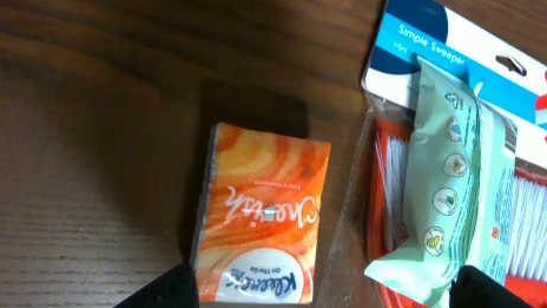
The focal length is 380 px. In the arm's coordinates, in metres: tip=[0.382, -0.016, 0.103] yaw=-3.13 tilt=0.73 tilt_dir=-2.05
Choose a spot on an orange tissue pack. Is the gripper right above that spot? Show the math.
Orange tissue pack: pixel (259, 215)
Going straight down, the gripper lands at: (255, 256)
Offset right in the image ≈ 0.000 m
Offset up in the image ≈ 0.018 m
Image right, in the arm's axes = (cos(yaw), sin(yaw)) = (cos(-3.13), sin(-3.13)) = (-1.000, -0.012)
Image up, in the arm's axes = (-sin(yaw), cos(yaw)) = (0.012, -1.000)
Move = offset right · image right + offset up · image up = 0.000 · (-1.000, -0.012) + 0.018 · (0.012, -1.000) = (0.000, -0.018) m
Target = tip + move = (0.382, -0.016) + (0.000, -0.018) = (0.382, -0.034) m
Length of the move = √(0.000² + (-0.018)²) = 0.018 m
Lined up (within 0.02 m)? 0.018 < 0.02, so yes
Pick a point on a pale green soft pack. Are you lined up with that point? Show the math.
Pale green soft pack: pixel (452, 192)
Going straight down, the gripper lands at: (255, 256)
Offset right in the image ≈ 0.087 m
Offset up in the image ≈ 0.029 m
Image right, in the arm's axes = (cos(yaw), sin(yaw)) = (cos(-3.13), sin(-3.13)) = (-1.000, -0.012)
Image up, in the arm's axes = (-sin(yaw), cos(yaw)) = (0.012, -1.000)
Move = offset right · image right + offset up · image up = 0.087 · (-1.000, -0.012) + 0.029 · (0.012, -1.000) = (-0.087, -0.030) m
Target = tip + move = (0.382, -0.016) + (-0.087, -0.030) = (0.295, -0.046) m
Length of the move = √((-0.087)² + (-0.030)²) = 0.092 m
Lined up (within 0.02 m)? 0.092 ≥ 0.02, so no
